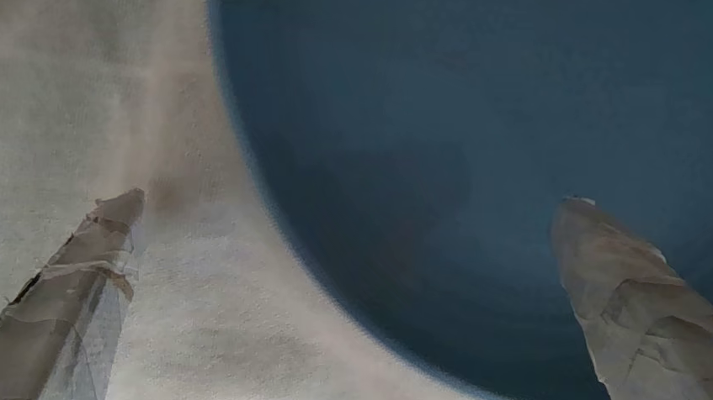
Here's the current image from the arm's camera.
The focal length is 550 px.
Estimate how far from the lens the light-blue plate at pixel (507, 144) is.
176 millimetres
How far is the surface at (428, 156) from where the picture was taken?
172 millimetres
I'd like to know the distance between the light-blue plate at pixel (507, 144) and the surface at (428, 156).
25 millimetres
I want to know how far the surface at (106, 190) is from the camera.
156 millimetres
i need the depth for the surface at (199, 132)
156 millimetres
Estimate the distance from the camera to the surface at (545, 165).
180 millimetres
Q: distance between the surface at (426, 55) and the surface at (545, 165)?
52 millimetres
